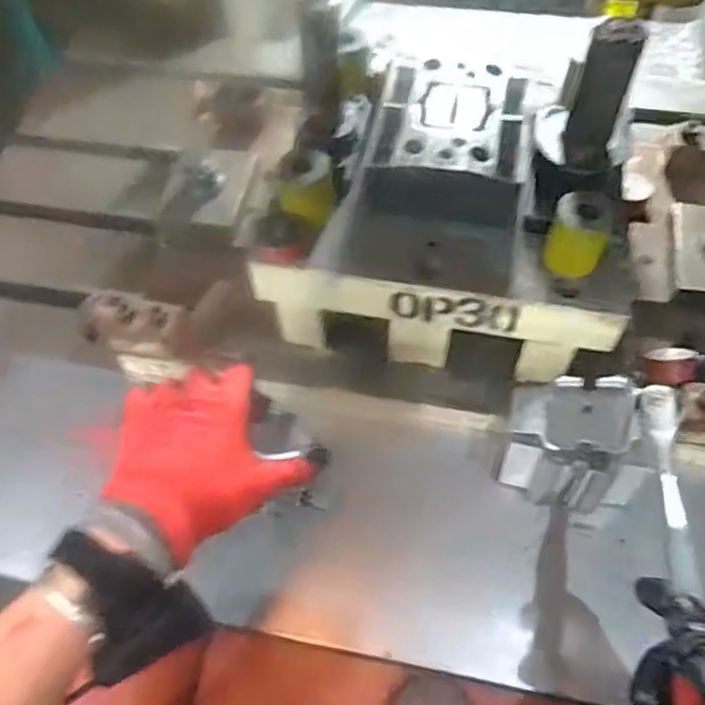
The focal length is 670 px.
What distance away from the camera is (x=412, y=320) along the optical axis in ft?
1.787

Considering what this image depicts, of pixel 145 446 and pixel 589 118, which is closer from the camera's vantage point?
pixel 145 446

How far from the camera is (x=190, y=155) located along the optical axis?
0.680 m

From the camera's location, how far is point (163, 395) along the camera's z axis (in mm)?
433

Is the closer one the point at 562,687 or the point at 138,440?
the point at 138,440

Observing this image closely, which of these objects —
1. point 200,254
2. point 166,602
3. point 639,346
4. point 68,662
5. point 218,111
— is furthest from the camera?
point 218,111

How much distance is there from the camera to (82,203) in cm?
82.1

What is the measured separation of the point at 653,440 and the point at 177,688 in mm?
379

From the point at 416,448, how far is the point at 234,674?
23.3 cm

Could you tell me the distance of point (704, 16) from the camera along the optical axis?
3.558ft

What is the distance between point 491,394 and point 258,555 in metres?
0.241

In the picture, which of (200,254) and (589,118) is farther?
(200,254)

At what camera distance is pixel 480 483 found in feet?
1.864

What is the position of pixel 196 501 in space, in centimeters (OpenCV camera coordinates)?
(-8.9, 8.5, 38.0)

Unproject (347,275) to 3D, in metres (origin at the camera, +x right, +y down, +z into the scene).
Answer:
(-0.004, -0.060, 0.527)

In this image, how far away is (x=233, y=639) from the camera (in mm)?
506

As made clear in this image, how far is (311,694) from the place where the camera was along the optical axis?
496mm

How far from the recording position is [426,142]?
1.690ft

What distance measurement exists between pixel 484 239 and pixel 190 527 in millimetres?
297

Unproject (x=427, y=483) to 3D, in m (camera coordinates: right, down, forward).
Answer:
(0.065, 0.113, 0.578)

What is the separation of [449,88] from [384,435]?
29.3 centimetres

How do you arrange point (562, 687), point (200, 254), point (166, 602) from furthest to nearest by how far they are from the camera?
point (200, 254) > point (562, 687) > point (166, 602)

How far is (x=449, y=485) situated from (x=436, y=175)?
25.6 cm
